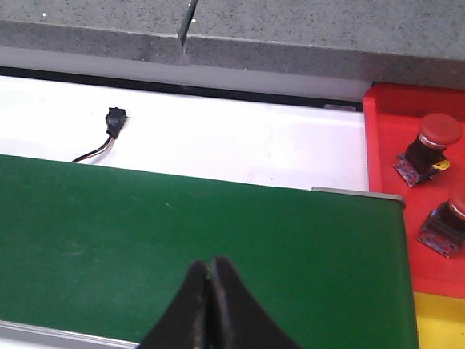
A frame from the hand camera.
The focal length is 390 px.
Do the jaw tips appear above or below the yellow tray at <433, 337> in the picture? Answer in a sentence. The jaw tips appear above the yellow tray at <433, 337> in the picture.
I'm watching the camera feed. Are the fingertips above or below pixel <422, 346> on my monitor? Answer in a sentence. In the photo, the fingertips are above pixel <422, 346>.
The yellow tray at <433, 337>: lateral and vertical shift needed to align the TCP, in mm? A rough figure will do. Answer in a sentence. Move 189 millimeters to the right and 171 millimeters down to align with the yellow tray at <433, 337>.
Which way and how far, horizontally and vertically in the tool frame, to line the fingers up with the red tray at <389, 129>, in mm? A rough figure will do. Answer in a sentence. In the gripper frame, pointing the fingers straight at the red tray at <389, 129> calls for a shift of 211 millimeters to the right and 35 millimeters down.
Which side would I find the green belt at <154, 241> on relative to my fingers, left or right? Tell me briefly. Hmm, left.
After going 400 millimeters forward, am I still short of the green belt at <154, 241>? No.
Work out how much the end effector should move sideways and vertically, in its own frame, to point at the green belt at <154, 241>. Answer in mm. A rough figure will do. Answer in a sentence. In the gripper's frame, pointing the fingers straight at the green belt at <154, 241> calls for a shift of 48 millimeters to the left and 88 millimeters down.
